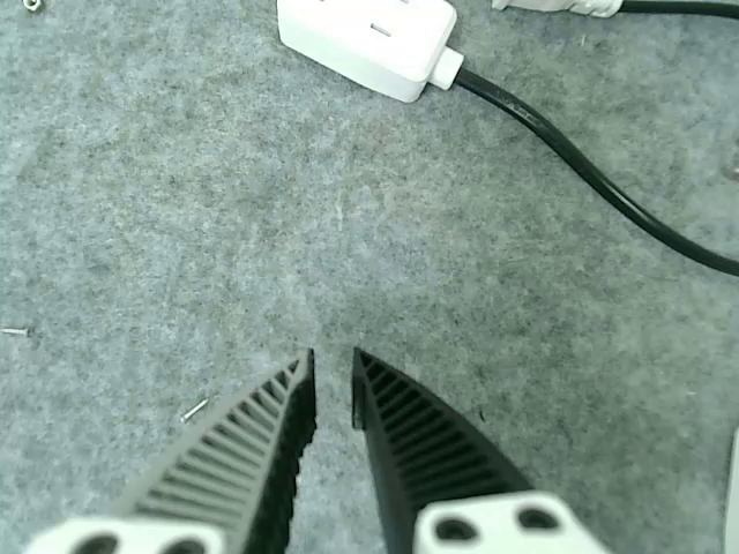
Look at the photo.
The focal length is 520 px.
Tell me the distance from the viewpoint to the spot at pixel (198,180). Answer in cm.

The camera is 14.8 centimeters from the spot at pixel (198,180).

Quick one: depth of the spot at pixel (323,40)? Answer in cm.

Approximately 13.9 centimeters.

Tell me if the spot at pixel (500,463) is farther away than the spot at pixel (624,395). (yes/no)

No

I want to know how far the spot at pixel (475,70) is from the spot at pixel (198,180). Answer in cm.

About 8.5 centimeters.

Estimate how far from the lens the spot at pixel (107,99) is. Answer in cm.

I'd say 15.2 centimeters.

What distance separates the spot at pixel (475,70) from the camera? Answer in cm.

Approximately 15.1 centimeters.

